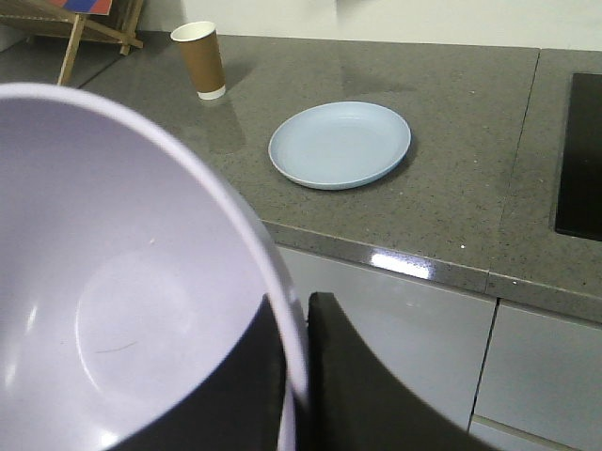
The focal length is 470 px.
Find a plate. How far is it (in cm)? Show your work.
Location: (339, 145)
Edge pixels: (268, 146), (409, 146)
Span in the image = 409 - 268 = 141 px
Physical span ~ 22.2 cm
Distance from the camera = focal length * physical span / span in the image = 470 * 22.2 / 141 = 74.0 cm
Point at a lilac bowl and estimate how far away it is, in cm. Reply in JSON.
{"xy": [114, 283], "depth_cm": 16.0}
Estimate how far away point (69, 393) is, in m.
0.15
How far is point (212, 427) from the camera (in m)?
0.06
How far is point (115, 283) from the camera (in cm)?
16.0
